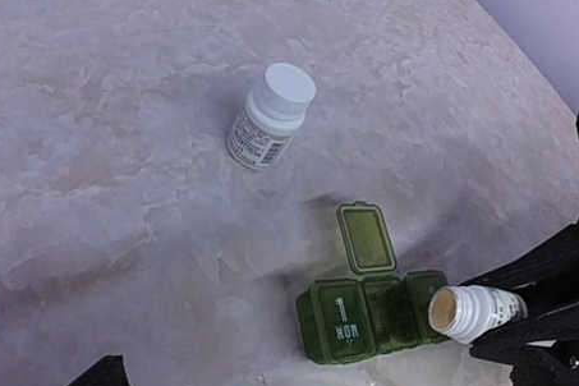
> Is the small white bottle at pixel (272, 114)'s center x pixel coordinate less than the lid at pixel (367, 240)'s?
yes
> Slicing the image top to bottom at a point between the lid at pixel (367, 240) and the small white bottle at pixel (272, 114), would the lid at pixel (367, 240) be in the left or right half?
right
